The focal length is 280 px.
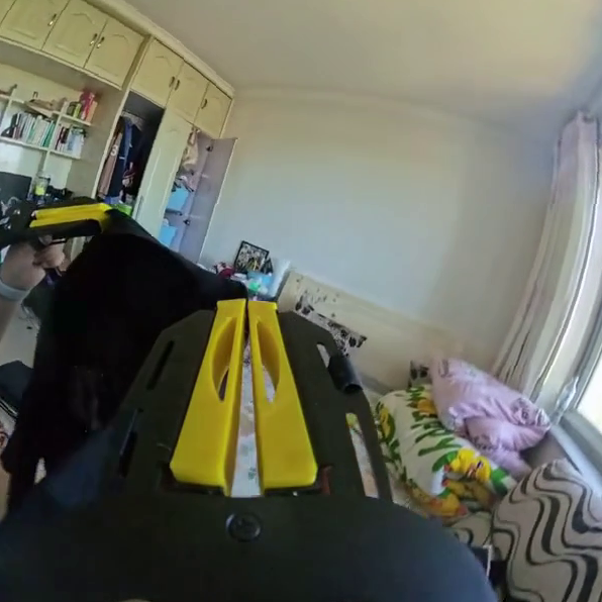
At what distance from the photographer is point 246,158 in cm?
283.6

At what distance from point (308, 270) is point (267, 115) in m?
1.766

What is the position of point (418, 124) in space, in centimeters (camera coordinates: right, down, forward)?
(111.6, -155.4, 220.9)

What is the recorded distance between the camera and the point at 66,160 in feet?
6.269

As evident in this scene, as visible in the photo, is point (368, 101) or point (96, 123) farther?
point (368, 101)

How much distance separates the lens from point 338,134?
8.152ft

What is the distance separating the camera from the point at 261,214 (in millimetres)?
2820

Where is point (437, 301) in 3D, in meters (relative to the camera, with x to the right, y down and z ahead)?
(1.156, -0.001, 2.286)

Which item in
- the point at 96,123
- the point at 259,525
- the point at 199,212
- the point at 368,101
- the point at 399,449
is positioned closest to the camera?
the point at 259,525

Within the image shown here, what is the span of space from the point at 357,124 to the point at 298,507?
297.3cm

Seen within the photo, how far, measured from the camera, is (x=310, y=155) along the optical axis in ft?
8.520

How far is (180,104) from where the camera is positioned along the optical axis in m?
2.252

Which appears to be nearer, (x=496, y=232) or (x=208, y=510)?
(x=208, y=510)

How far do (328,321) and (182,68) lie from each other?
2.813m

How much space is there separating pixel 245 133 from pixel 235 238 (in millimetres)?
1213

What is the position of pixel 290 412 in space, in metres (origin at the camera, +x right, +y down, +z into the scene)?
(-0.002, 0.029, 0.072)

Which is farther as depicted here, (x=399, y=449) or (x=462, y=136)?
(x=462, y=136)

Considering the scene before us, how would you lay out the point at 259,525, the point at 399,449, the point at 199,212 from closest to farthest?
the point at 259,525 < the point at 399,449 < the point at 199,212

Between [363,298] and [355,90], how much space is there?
1.999 m

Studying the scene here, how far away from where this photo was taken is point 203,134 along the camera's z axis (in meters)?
2.773

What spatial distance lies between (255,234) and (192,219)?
2.900ft

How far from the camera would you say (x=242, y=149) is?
284.2cm

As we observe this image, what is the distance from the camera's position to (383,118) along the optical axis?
232.1 centimetres
